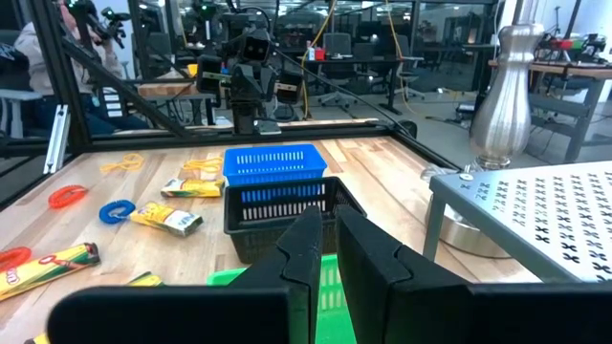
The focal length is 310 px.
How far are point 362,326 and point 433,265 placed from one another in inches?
1.02

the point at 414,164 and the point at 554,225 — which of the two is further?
the point at 414,164

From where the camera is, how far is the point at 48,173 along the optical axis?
57.8 cm

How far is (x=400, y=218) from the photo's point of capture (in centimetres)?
43.7

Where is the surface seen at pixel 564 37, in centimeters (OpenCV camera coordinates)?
(268.1, -135.4, 316.8)

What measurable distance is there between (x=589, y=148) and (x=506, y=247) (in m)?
3.597

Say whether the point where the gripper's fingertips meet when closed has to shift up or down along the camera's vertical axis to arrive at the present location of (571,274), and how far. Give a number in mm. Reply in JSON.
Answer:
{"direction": "down", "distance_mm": 29}

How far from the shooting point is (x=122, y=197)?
0.494 m

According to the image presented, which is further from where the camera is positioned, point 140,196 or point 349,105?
point 349,105

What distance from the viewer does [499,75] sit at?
33.9cm

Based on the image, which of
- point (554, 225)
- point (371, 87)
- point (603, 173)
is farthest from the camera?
point (371, 87)

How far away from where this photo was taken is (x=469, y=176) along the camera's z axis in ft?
0.781

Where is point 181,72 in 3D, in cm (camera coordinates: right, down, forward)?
(-68.2, -53.8, 171.5)

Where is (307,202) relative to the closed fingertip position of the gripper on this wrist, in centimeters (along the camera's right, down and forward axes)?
(-0.6, 2.7, 32.4)

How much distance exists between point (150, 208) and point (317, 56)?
12.402ft

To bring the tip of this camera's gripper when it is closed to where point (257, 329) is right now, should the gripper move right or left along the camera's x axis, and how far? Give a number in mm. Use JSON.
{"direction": "left", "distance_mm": 16}

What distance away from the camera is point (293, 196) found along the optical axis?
16.85 inches

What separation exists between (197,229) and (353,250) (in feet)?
1.217

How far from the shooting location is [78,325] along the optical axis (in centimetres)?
3.5

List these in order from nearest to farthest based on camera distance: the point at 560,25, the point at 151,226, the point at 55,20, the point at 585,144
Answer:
1. the point at 151,226
2. the point at 55,20
3. the point at 585,144
4. the point at 560,25

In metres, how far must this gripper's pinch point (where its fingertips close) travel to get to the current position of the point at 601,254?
0.146

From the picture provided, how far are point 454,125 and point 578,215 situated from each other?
4.052 metres

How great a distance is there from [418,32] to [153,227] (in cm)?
469.2

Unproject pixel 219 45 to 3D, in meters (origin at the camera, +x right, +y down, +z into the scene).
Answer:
(-0.153, -0.224, 0.560)

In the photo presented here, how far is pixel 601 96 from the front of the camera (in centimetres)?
260.5

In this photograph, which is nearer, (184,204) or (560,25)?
(184,204)

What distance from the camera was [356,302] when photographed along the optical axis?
0.269ft
